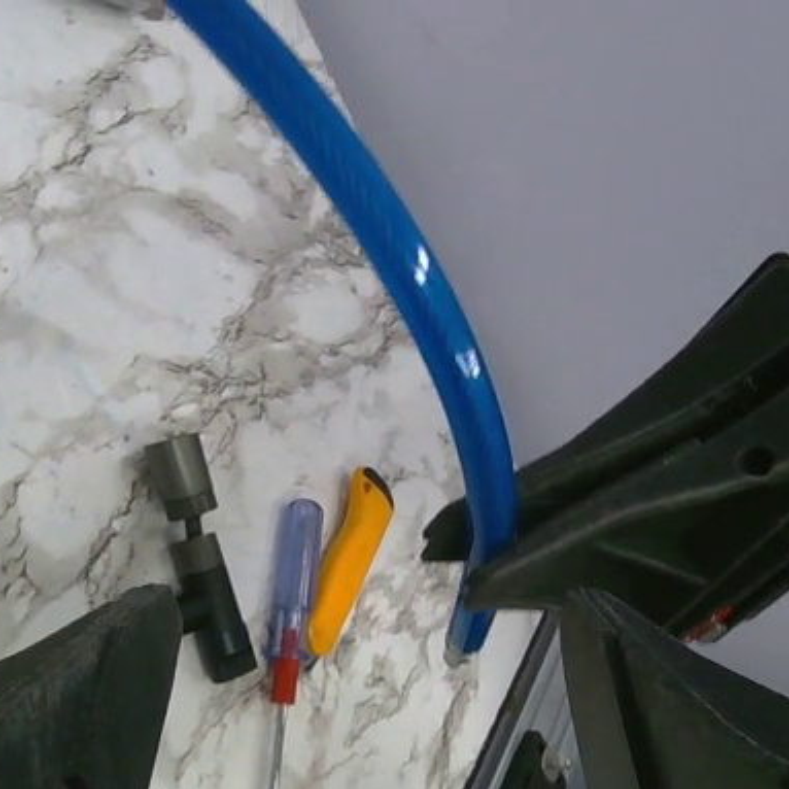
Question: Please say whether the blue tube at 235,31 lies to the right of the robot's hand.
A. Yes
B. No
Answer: B. No

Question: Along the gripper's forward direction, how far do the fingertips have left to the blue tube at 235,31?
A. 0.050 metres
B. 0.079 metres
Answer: B. 0.079 metres

